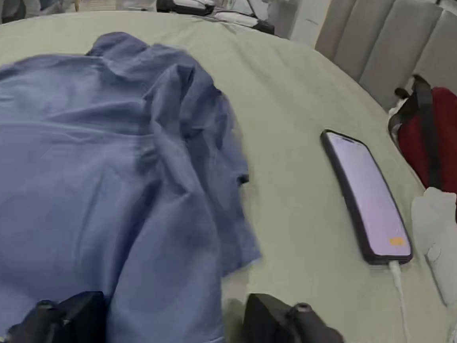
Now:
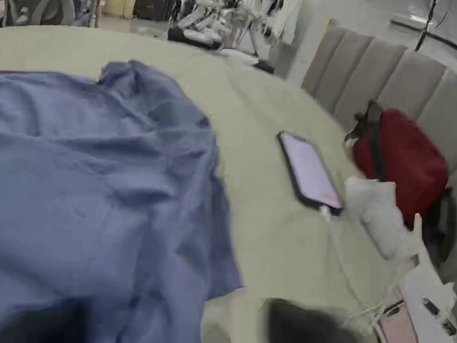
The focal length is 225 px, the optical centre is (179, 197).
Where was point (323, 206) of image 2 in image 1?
[393, 261]
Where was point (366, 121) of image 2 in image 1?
[416, 103]
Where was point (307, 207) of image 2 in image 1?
[375, 273]
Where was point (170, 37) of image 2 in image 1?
[159, 8]
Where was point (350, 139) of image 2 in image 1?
[397, 125]
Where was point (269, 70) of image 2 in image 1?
[270, 30]
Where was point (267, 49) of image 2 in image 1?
[265, 8]
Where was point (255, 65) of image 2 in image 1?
[255, 27]
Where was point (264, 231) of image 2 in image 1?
out of view
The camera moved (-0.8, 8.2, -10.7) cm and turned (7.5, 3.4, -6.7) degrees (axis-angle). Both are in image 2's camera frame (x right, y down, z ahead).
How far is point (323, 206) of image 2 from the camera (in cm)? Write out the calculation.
In image 1: (393, 261)
Lens distortion: too large to triangulate
Depth by eye ~ 23.8 cm
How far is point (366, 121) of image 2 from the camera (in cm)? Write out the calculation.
In image 1: (416, 103)
Lens distortion: too large to triangulate
Depth by eye ~ 35.5 cm
